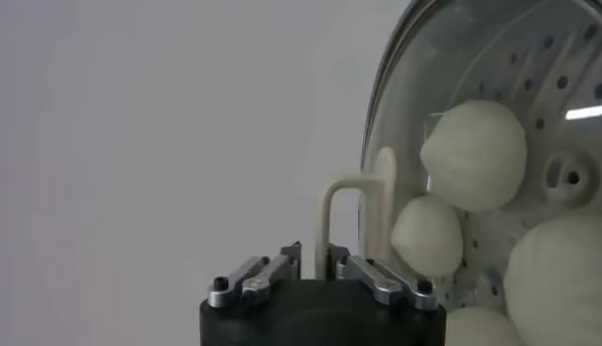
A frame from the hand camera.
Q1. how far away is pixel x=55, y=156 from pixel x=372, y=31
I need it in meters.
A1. 0.533

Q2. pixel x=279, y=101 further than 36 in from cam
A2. No

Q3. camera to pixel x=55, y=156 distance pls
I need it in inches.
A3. 19.0

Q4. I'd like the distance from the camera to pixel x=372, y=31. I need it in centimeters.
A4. 47.8

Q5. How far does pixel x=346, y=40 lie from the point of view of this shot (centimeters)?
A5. 47.6

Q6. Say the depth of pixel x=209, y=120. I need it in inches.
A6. 19.1

